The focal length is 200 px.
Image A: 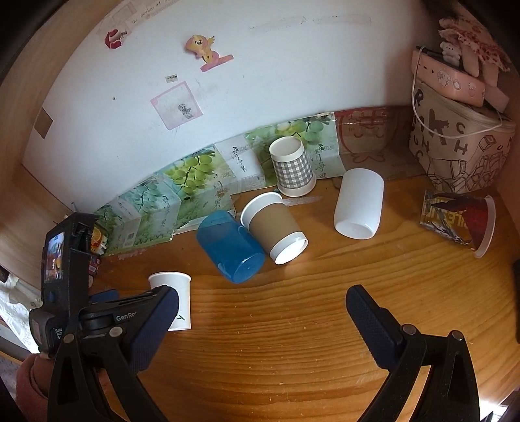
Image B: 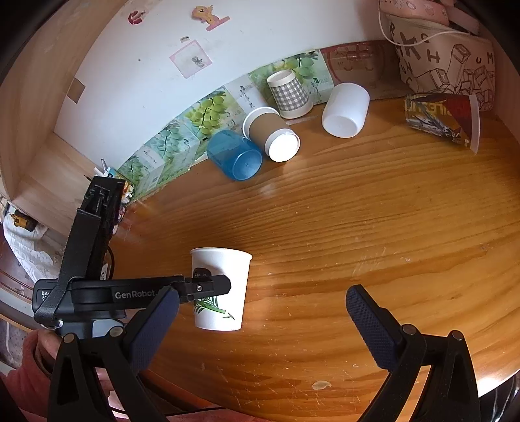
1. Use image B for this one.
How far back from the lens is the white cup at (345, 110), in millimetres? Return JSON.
{"result_mm": 222}
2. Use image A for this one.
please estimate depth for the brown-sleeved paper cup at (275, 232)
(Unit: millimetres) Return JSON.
{"result_mm": 253}
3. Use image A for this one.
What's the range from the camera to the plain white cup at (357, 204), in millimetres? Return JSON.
{"result_mm": 236}
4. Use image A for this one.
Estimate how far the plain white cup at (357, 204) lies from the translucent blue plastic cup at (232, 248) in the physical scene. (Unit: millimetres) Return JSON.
{"result_mm": 174}
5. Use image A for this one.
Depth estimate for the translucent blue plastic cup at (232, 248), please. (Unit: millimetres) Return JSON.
{"result_mm": 266}
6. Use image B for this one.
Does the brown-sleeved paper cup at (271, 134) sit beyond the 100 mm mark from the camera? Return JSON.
{"result": true}
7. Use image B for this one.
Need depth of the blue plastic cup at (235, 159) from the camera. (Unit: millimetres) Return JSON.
{"result_mm": 279}
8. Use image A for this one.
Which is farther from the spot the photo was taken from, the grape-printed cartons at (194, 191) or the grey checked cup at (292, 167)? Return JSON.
{"result": "grape-printed cartons"}
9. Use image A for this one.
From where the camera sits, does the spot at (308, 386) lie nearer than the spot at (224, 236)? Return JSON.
{"result": true}
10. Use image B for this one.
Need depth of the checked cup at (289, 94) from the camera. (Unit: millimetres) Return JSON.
{"result_mm": 297}
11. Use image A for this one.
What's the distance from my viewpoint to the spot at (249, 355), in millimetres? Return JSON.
{"result_mm": 233}
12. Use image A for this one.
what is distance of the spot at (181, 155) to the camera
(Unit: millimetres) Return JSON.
{"result_mm": 347}
